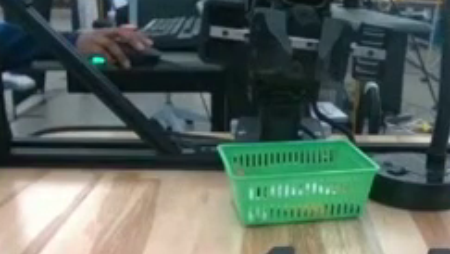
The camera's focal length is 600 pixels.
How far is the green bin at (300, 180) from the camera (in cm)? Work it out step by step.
True span ≈ 14.1 cm
Edges: (231, 184), (372, 179)
Span in the image = √((372 − 231)² + (184 − 179)²) = 141 px
Depth = focal length × true span / span in the image = 600 × 14.1 / 141 = 60.0 cm
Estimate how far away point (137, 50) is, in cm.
111.0
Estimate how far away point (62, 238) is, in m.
0.56
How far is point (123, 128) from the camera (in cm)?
86.4
